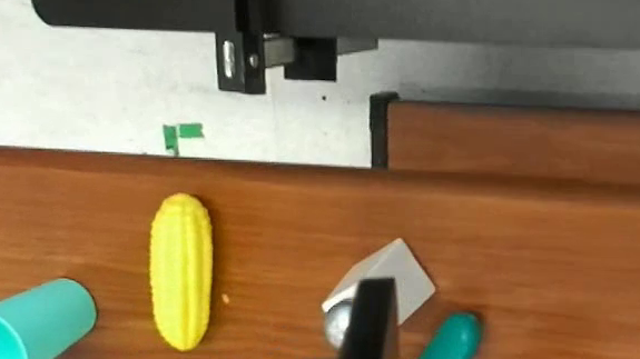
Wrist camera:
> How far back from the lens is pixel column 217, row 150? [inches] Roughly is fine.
Approximately 56in.
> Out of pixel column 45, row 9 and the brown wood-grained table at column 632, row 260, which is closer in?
The brown wood-grained table at column 632, row 260 is closest.
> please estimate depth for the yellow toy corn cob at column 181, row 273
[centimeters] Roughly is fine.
Around 49cm.
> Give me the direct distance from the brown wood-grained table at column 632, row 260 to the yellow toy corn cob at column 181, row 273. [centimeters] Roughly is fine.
It comes to 25cm.
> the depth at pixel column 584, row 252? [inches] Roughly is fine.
Pixel column 584, row 252 sits about 16in away.
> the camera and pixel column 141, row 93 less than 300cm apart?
yes
